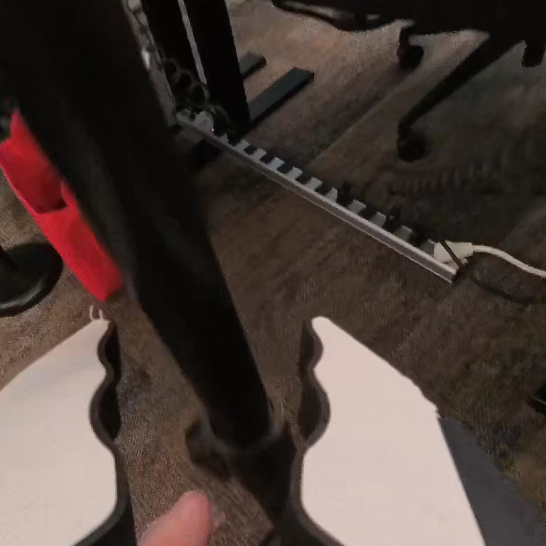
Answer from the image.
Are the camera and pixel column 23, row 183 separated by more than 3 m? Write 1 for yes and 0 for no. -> 0
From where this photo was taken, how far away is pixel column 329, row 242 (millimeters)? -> 1093
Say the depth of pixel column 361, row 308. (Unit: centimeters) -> 95.3
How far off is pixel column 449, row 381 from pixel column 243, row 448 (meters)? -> 0.728
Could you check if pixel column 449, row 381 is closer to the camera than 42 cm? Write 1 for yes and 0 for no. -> 0
